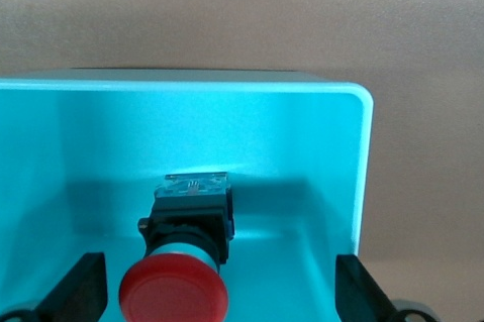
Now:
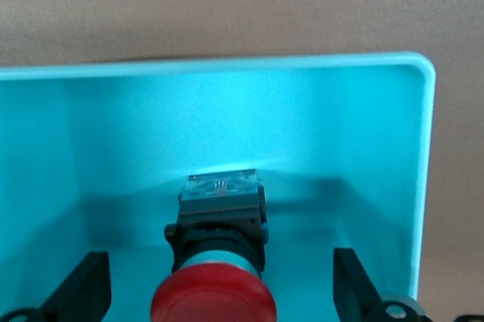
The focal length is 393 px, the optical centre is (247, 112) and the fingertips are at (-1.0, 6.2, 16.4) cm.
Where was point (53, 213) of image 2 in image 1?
[41, 198]
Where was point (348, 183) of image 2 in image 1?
[310, 188]
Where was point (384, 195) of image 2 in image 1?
[335, 201]
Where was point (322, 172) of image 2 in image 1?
[288, 176]
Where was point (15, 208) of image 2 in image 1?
[8, 194]
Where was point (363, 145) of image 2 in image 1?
[322, 156]
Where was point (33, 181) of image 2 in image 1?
[25, 169]
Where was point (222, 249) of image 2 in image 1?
[185, 242]
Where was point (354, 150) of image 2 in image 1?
[315, 159]
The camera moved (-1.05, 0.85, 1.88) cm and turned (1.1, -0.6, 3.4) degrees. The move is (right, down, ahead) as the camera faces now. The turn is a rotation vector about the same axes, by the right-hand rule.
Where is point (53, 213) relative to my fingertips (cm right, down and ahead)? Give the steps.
In image 1: (41, 198)
Lens distortion: small
With the camera's turn undone = (41, 198) rotated by (-1.1, 0.6, -3.4) degrees = (51, 217)
Disparity in y = 217 - 213 = 4 px, too small to triangulate
Estimated depth: about 17.1 cm
Right of the camera: about -8.6 cm
Down from the camera: about 4.4 cm
Offset = (right, down, depth) - fingertips = (-8.6, 4.4, 17.1) - (-1.0, 6.2, 16.4) = (-7.6, -1.8, 0.7) cm
Is that point where the fingertips would close? no
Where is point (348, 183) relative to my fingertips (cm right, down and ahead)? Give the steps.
In image 1: (310, 188)
Lens distortion: small
With the camera's turn undone = (310, 188) rotated by (-1.1, 0.6, -3.4) degrees = (319, 192)
Disparity in x = 319 - 348 = -29 px
Pixels from centre = 319 - 247 = 72 px
Depth = (focal length * move right - pixels from centre * move ahead) / disparity = (393 * (-1.05) - 72 * 1.88) / (-29) = (-412.65 - 135.36) / (-29) = -548.01 / (-29) = 18.9 cm
Right of the camera = (x - centre x) * depth / focal length = (348 - 247) * 18.9 / 393 = 4.9 cm
Down from the camera = (y - centre y) * depth / focal length = (183 - 112) * 18.9 / 393 = 3.4 cm
Offset = (right, down, depth) - fingertips = (4.9, 3.4, 18.9) - (-1.0, 6.2, 16.4) = (5.9, -2.8, 2.5) cm
Is that point where the fingertips would close? no
